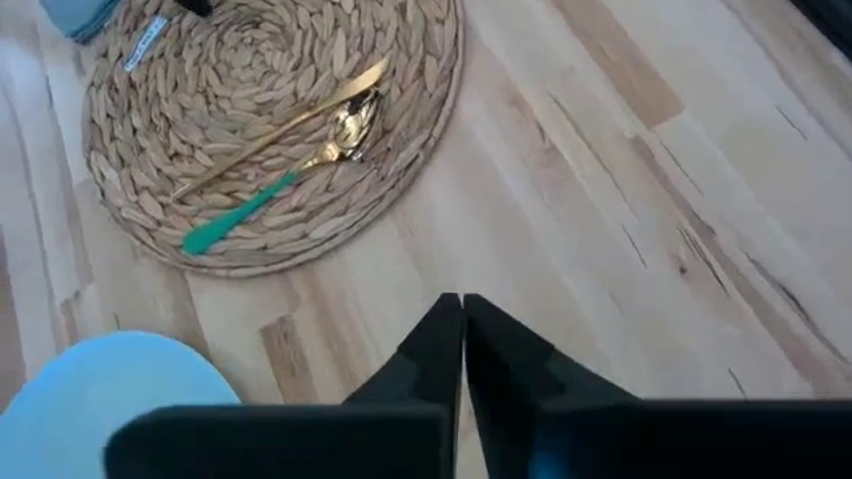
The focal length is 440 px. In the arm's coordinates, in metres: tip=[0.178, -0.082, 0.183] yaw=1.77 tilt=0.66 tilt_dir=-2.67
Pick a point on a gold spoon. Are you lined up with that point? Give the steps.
Gold spoon: at (349, 123)
Where the gripper would land, going straight down: (503, 346)
Gap right in the image: about -0.111 m
Gap up in the image: about 0.170 m
Image right, in the arm's axes = (cos(yaw), sin(yaw)) = (cos(1.77), sin(1.77)) = (-0.198, 0.980)
Image up, in the arm's axes = (-sin(yaw), cos(yaw)) = (-0.980, -0.198)
Move = gap right * image right + gap up * image up = -0.111 * (-0.198, 0.980) + 0.170 * (-0.980, -0.198) = (-0.145, -0.142) m
Target = tip + move = (0.178, -0.082) + (-0.145, -0.142) = (0.033, -0.224) m
Length of the move = sqrt((-0.145)^2 + (-0.142)^2) = 0.203 m
Lined up (within 0.02 m)? 0.203 >= 0.02, so no
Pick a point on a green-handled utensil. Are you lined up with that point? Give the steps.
Green-handled utensil: at (240, 217)
Where the gripper would land, going straight down: (503, 346)
Gap right in the image: about -0.202 m
Gap up in the image: about 0.101 m
Image right, in the arm's axes = (cos(yaw), sin(yaw)) = (cos(1.77), sin(1.77)) = (-0.198, 0.980)
Image up, in the arm's axes = (-sin(yaw), cos(yaw)) = (-0.980, -0.198)
Move = gap right * image right + gap up * image up = -0.202 * (-0.198, 0.980) + 0.101 * (-0.980, -0.198) = (-0.059, -0.218) m
Target = tip + move = (0.178, -0.082) + (-0.059, -0.218) = (0.119, -0.300) m
Length of the move = sqrt((-0.059)^2 + (-0.218)^2) = 0.226 m
Lined up (within 0.02 m)? 0.226 >= 0.02, so no
